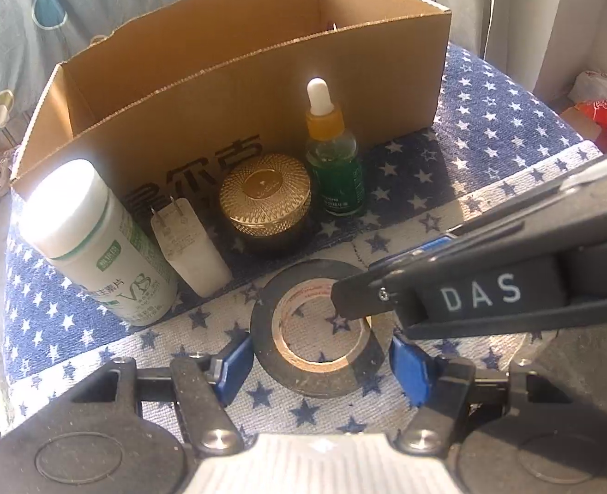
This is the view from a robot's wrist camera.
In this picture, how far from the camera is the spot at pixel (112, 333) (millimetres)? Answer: In this image, the depth of the spot at pixel (112, 333) is roughly 226mm.
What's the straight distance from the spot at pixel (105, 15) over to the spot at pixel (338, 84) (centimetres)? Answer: The Euclidean distance from the spot at pixel (105, 15) to the spot at pixel (338, 84) measures 170.5cm.
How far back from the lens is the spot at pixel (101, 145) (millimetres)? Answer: In camera coordinates, the spot at pixel (101, 145) has a depth of 173mm.
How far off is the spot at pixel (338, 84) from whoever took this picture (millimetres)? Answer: From where the picture was taken, the spot at pixel (338, 84) is about 214mm away.
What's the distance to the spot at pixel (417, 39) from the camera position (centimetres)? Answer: The camera is separated from the spot at pixel (417, 39) by 20.5cm.
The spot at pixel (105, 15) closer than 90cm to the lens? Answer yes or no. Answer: No.
